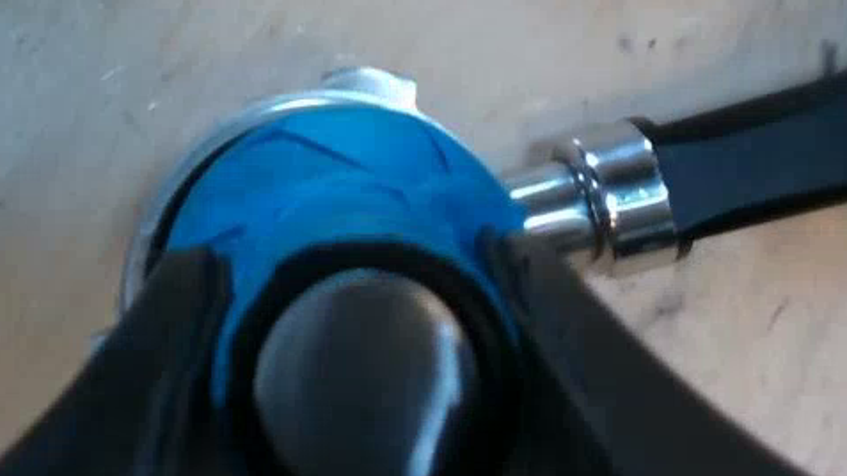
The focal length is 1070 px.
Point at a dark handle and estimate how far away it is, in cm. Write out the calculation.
Position in the image: (775, 155)
Opposite edges: (757, 100), (787, 213)
Span in pixels = √((787 − 757)² + (213 − 100)²) = 117 px
Real span ≈ 1.9 cm
Distance from the camera = focal length × real span ÷ span in pixels = 1070 × 1.9 ÷ 117 = 17.4 cm
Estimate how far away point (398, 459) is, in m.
0.09
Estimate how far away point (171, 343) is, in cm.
9.5
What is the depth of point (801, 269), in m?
0.20
